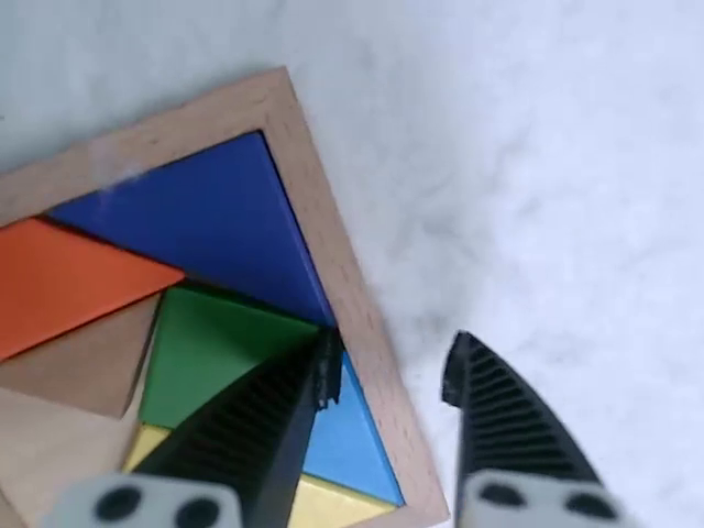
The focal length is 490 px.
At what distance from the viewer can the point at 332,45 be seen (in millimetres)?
110

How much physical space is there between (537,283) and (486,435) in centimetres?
5.4

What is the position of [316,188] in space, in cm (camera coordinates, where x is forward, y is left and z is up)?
(11.6, 1.1, 1.8)

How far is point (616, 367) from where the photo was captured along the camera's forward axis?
0.139m

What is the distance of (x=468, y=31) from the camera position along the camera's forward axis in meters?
0.111

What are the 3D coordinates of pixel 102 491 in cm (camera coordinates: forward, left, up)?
(7.3, 3.8, -3.3)

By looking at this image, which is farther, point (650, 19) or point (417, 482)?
point (417, 482)

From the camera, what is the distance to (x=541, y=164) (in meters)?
0.120

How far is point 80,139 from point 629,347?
14.9 cm

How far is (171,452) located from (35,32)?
0.304 feet

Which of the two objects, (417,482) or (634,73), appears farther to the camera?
(417,482)

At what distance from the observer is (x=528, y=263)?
129 millimetres

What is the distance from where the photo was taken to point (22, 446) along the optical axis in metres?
0.131

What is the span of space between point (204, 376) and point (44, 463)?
2.06 inches

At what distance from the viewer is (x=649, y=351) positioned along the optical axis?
13.8 centimetres

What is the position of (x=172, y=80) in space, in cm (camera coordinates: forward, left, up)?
(11.1, 4.3, 4.1)

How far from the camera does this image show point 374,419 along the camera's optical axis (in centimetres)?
13.4

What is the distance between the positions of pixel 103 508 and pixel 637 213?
128 mm

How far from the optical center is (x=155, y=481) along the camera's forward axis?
0.246ft

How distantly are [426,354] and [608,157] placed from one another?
6.7 cm
